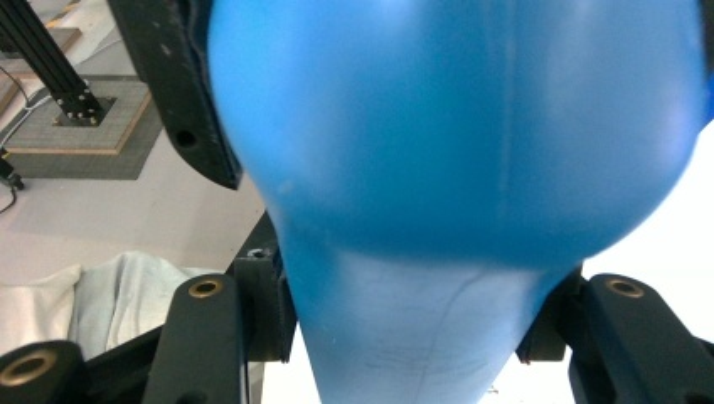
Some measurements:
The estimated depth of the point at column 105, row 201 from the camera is 1.21 metres.
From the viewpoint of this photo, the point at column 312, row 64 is 0.04 metres away.
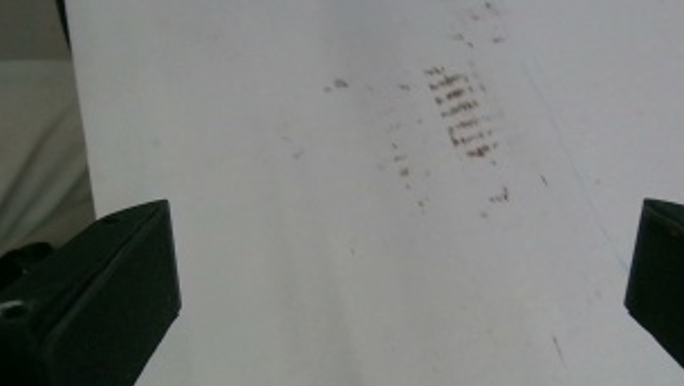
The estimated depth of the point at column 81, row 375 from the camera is 0.07 metres.
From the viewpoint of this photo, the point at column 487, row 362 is 0.28 metres away.
